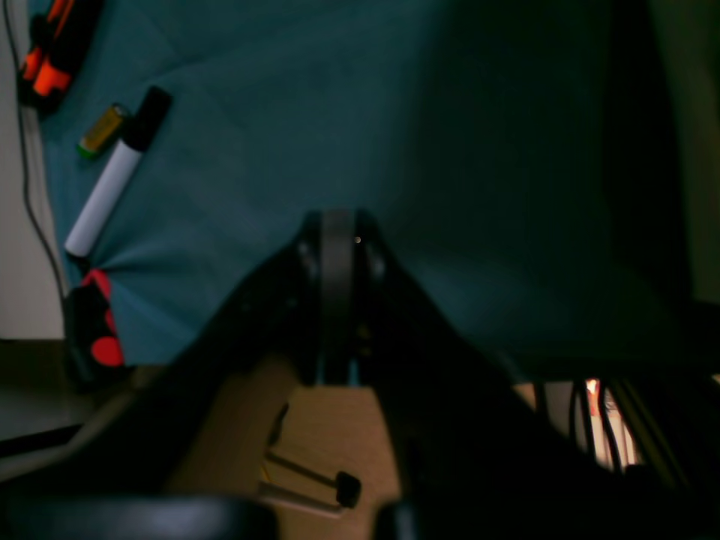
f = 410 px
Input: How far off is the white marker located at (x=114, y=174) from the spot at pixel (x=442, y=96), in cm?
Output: about 21.9 centimeters
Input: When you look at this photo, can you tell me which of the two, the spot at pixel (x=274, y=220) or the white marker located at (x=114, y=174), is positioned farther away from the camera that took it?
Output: the white marker located at (x=114, y=174)
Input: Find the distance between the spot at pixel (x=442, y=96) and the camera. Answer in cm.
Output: about 18.0 centimeters
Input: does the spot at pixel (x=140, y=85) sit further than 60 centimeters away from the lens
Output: no
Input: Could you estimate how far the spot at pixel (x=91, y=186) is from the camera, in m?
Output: about 0.294 meters
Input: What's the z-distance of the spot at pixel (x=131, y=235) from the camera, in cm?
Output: about 27.7 centimeters
